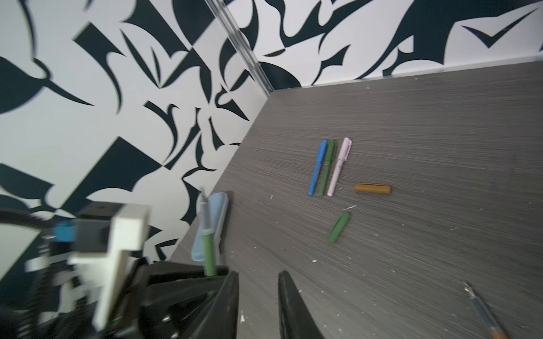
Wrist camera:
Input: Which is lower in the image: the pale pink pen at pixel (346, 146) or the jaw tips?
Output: In the image, the jaw tips appear lower than the pale pink pen at pixel (346, 146).
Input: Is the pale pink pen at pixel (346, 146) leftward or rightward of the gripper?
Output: That's right.
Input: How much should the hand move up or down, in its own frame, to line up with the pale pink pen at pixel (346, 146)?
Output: Move 0.058 m down.
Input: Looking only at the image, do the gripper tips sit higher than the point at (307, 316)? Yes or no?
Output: Yes.
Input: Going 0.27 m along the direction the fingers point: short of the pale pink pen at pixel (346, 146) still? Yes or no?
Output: yes
